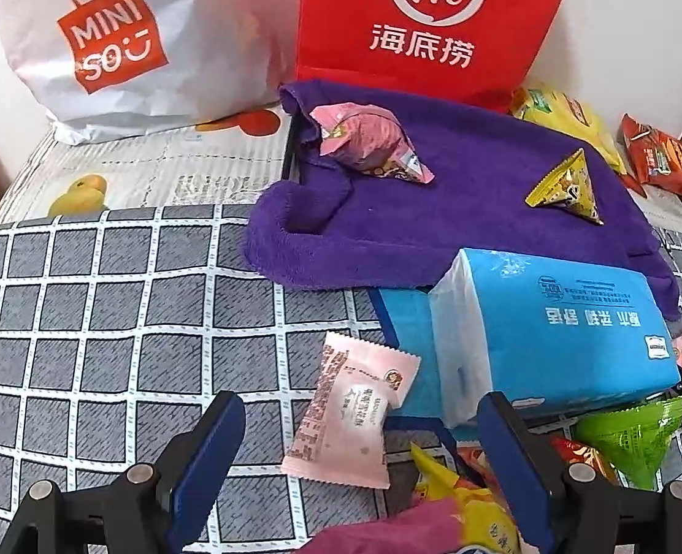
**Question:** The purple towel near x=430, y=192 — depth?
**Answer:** 29.6cm

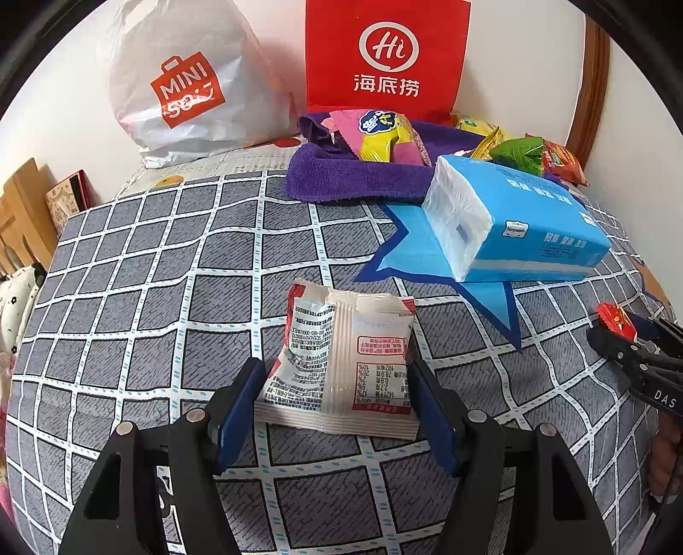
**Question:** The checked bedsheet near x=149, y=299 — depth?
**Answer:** 14.1cm

